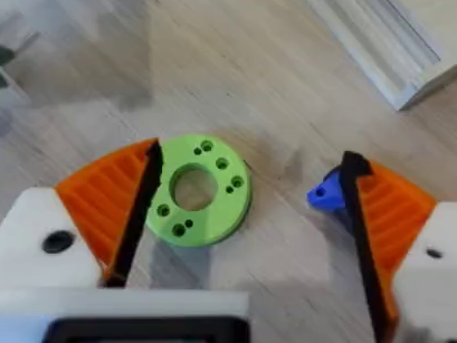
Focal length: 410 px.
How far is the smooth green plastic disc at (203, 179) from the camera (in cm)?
31.5
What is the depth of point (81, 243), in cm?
14.7
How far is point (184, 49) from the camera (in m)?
0.378
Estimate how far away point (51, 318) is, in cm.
11.7
